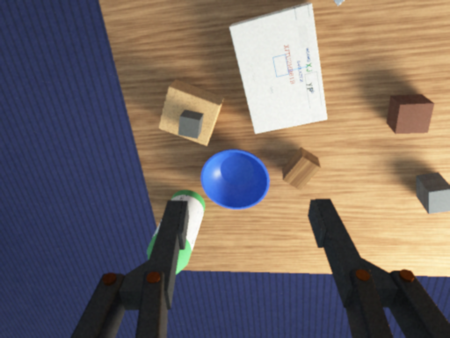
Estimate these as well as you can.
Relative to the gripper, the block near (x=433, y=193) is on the right.
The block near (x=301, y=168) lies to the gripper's right.
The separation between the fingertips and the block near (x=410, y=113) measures 298 mm.
